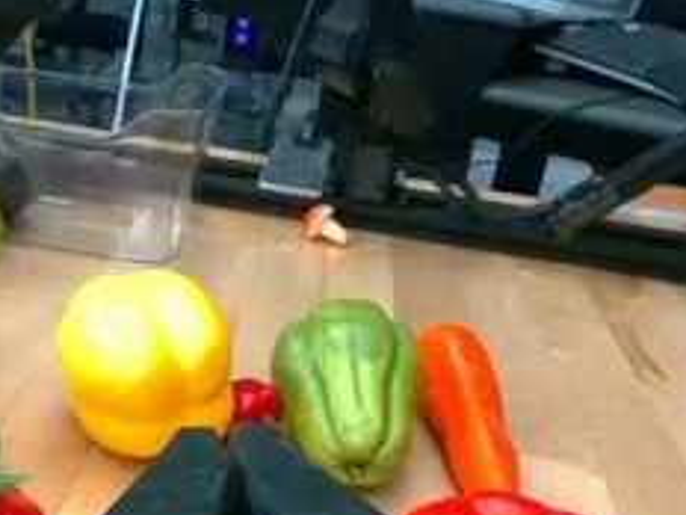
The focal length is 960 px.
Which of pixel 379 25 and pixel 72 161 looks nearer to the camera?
pixel 72 161

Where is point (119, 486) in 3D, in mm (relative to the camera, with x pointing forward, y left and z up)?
(395, 95, -98)

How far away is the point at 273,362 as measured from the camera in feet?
1.542

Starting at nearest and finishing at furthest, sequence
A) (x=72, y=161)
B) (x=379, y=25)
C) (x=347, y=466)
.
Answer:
(x=347, y=466), (x=72, y=161), (x=379, y=25)

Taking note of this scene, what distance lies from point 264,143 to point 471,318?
1.219 ft

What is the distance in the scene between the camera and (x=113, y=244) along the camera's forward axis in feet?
2.055

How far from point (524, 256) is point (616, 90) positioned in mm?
457

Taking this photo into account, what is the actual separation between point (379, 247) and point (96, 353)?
1.233 ft

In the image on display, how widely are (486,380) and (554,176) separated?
2.346 ft

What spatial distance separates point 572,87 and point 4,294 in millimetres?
800

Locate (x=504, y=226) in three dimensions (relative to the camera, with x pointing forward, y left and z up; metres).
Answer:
(0.787, -0.119, 0.023)

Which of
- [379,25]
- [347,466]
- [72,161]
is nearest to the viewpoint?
[347,466]

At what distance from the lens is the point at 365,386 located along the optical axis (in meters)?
0.434

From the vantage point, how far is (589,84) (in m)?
1.189

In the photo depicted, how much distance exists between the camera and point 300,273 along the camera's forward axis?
66.4 centimetres

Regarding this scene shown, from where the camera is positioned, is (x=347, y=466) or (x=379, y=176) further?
(x=379, y=176)

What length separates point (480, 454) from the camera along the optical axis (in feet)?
1.438

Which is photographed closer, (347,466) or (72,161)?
(347,466)

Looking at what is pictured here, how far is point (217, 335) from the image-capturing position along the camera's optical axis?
0.416 metres

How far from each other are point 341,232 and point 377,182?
0.063 metres

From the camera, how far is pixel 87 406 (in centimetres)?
40.1

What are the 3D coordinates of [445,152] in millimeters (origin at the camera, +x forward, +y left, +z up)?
(1167, -110, 121)

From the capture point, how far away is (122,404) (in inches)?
15.44
